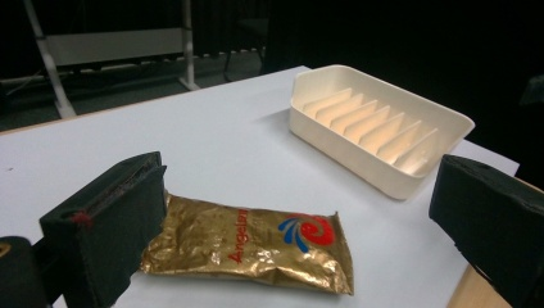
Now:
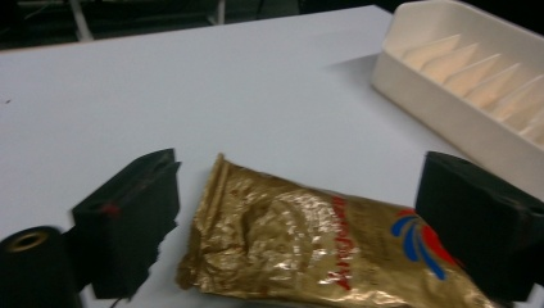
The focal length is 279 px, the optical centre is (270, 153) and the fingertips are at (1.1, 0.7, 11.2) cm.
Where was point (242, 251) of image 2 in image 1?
[175, 248]
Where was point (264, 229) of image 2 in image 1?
[190, 233]
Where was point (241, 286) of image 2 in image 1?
[172, 267]
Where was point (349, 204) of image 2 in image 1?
[251, 213]
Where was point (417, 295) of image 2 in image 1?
[287, 263]
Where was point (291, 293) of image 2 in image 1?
[203, 268]
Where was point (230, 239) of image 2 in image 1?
[168, 242]
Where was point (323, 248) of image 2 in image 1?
[228, 241]
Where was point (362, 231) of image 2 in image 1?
[257, 229]
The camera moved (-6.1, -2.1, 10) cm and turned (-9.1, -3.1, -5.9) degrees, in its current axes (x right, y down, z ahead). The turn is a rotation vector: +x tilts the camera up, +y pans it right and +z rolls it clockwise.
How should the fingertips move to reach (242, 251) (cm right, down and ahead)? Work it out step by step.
Same point in image 1: (175, 248)
Lens distortion: small
Without the rotation = (175, 248) rotated by (9.1, 3.1, 5.9) degrees = (188, 191)
Disparity in y = 191 - 251 = -60 px
Pixels from centre = 191 - 153 = 38 px
Depth = (focal length · move down - pixels from centre · move ahead) / disparity = (279 · (-2.1) - 38 · 10) / (-60) = (-585.9 - 380) / (-60) = -965.9 / (-60) = 16.1 cm
Right of the camera = (x - centre x) · depth / focal length = (242 - 270) · 16.1 / 279 = -1.6 cm
Down from the camera = (y - centre y) · depth / focal length = (251 - 153) · 16.1 / 279 = 5.7 cm
From the fingertips = (right, down, depth) - fingertips = (-1.6, 5.7, 16.1) - (1.1, 0.7, 11.2) = (-2.7, 5.0, 4.9) cm
Between the fingers? no
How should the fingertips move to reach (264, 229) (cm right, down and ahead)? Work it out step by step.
Same point in image 1: (190, 233)
Lens distortion: small
Without the rotation = (190, 233) rotated by (9.1, 3.1, 5.9) degrees = (203, 179)
Disparity in x = 203 - 264 = -61 px
Pixels from centre = 203 - 270 = -67 px
Depth = (focal length · move right - pixels from centre · move ahead) / disparity = (279 · (-6.1) - (-67) · 10) / (-61) = (-1701.9 - (-670)) / (-61) = -1031.9 / (-61) = 16.9 cm
Right of the camera = (x - centre x) · depth / focal length = (264 - 270) · 16.9 / 279 = -0.4 cm
Down from the camera = (y - centre y) · depth / focal length = (229 - 153) · 16.9 / 279 = 4.6 cm
From the fingertips = (right, down, depth) - fingertips = (-0.4, 4.6, 16.9) - (1.1, 0.7, 11.2) = (-1.5, 3.9, 5.7) cm
Between the fingers? no
